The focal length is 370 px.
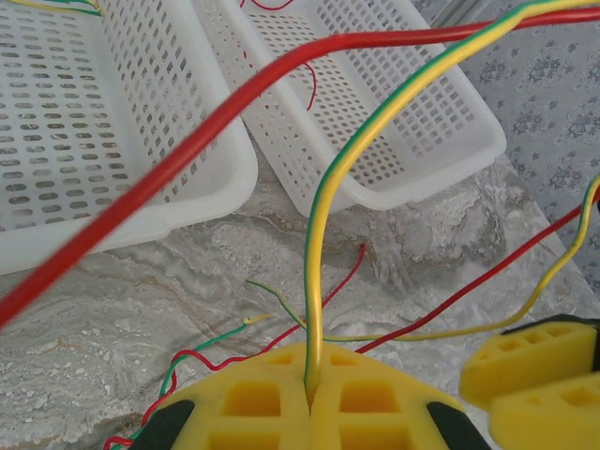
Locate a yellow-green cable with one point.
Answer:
[315,235]

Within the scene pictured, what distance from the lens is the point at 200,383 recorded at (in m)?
0.07

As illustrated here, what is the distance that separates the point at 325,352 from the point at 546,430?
0.09 m

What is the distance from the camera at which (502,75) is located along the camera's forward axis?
0.66 meters

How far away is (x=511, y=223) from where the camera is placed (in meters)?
0.53

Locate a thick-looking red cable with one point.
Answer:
(188, 151)

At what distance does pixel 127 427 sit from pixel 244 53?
254mm

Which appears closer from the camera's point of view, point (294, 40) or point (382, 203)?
point (382, 203)

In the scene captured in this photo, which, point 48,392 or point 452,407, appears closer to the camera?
point 452,407

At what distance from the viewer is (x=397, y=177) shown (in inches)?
17.11

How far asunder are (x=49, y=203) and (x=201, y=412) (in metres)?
0.24

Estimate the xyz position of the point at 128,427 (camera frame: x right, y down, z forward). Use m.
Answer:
(-0.104, 0.120, 0.216)

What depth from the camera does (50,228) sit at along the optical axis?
148 mm

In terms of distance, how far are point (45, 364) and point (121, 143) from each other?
163 millimetres

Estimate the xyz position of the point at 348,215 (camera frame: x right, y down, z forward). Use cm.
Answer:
(4.5, -1.1, 37.9)

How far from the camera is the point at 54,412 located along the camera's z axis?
20.4cm

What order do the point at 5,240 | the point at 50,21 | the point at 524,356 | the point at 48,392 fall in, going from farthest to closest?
the point at 50,21, the point at 48,392, the point at 524,356, the point at 5,240

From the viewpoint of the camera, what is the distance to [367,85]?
46.8cm

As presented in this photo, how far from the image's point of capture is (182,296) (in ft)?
0.87
